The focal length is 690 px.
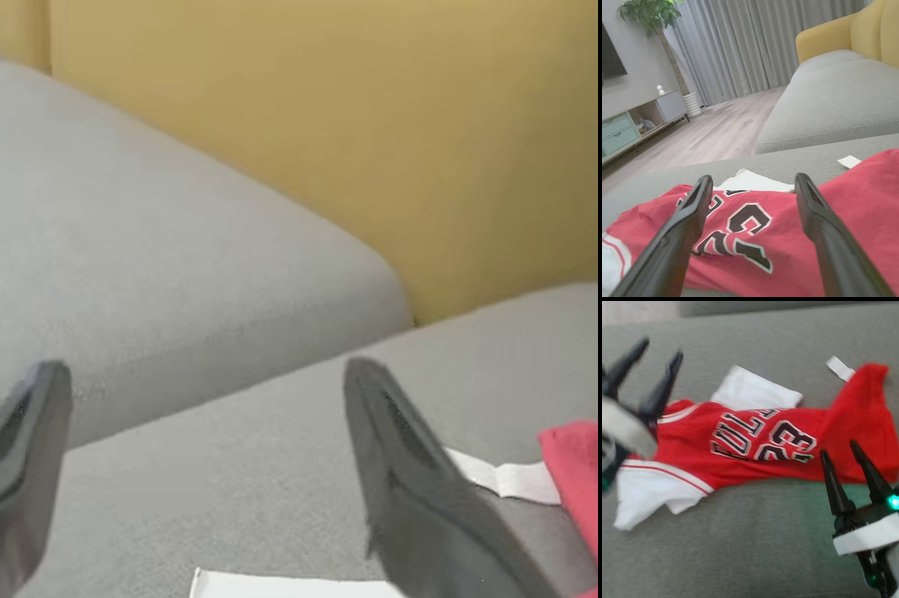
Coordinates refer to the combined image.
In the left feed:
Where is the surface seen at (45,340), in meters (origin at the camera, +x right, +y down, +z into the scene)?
(-0.199, 0.032, 0.519)

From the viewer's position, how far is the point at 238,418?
0.431 meters

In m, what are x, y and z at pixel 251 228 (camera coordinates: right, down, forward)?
(-0.052, -0.075, 0.740)

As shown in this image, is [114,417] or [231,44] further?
[231,44]

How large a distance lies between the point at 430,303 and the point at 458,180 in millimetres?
143

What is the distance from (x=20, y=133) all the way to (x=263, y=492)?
718mm

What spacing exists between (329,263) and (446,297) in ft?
0.514

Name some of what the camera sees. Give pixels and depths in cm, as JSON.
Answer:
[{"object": "yellow backrest", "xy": [373, 77], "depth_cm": 80.9}]

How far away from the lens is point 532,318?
2.045 ft

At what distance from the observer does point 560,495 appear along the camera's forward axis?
36.2 centimetres

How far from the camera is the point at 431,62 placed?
0.753 m

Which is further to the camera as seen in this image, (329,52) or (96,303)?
(329,52)

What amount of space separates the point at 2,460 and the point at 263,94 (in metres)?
0.923

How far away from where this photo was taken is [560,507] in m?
0.389

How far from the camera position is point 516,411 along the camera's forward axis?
0.470 meters

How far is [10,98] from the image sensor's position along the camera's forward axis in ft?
3.470

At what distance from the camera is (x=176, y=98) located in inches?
43.80

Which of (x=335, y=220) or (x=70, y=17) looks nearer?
(x=335, y=220)
